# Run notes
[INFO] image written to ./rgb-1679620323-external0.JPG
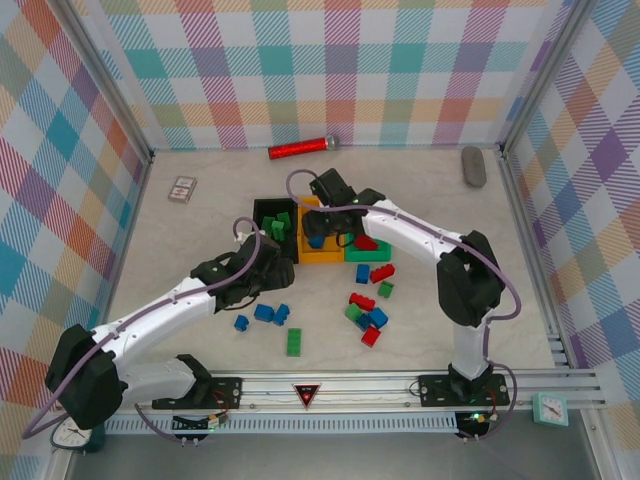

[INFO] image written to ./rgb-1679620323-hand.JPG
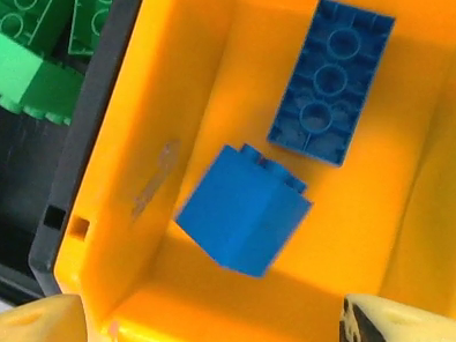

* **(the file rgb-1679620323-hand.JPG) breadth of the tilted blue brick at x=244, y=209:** 1.6 in
